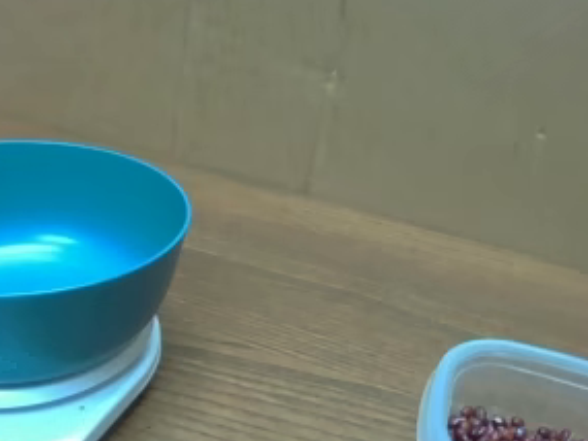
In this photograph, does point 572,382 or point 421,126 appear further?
point 421,126

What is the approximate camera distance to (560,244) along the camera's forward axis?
597 millimetres

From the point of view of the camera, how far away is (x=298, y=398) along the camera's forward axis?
38.9 cm

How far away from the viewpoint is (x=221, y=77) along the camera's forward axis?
2.115ft

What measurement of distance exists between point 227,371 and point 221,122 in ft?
1.057

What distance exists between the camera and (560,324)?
1.667ft

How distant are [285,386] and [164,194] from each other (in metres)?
0.133

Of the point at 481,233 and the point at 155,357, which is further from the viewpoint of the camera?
the point at 481,233

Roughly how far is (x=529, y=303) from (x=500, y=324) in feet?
0.157

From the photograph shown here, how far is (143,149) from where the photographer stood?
0.699 m

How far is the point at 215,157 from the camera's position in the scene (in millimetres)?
676

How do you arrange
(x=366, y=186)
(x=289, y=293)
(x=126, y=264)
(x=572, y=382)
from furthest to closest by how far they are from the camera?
1. (x=366, y=186)
2. (x=289, y=293)
3. (x=126, y=264)
4. (x=572, y=382)

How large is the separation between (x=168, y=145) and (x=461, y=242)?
30.8cm

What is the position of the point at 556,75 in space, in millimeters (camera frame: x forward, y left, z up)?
(549, -218, 121)

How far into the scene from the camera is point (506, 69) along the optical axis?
0.560 meters

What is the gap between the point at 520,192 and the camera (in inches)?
23.31

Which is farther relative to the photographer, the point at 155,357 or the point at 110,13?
the point at 110,13

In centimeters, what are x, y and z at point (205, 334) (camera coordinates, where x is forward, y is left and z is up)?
(43.1, 5.6, -7.3)

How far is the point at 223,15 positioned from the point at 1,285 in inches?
13.60

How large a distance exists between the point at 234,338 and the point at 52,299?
0.572ft

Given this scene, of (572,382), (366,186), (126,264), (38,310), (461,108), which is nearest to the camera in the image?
(38,310)

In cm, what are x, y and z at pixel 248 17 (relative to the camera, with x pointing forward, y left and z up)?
(61.6, 4.1, 18.8)

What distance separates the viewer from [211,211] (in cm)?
59.5
